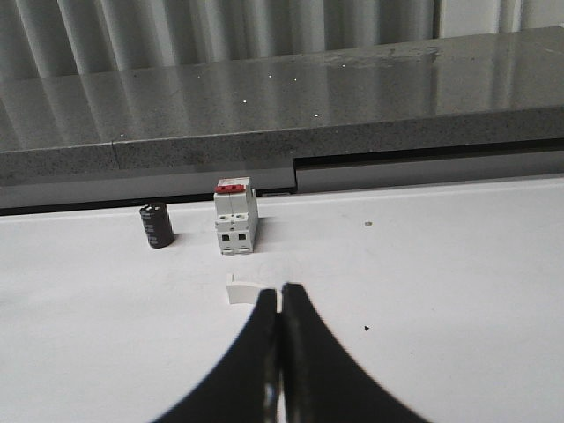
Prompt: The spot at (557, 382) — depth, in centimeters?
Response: 29.6 cm.

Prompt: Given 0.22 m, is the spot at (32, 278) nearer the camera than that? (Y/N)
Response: N.

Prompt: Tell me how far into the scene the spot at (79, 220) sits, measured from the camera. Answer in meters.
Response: 0.592 m.

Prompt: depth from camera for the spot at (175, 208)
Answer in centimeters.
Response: 59.5 cm.

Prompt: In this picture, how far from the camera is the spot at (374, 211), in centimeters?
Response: 53.2 cm.

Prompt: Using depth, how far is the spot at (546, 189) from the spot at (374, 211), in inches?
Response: 8.3 in.

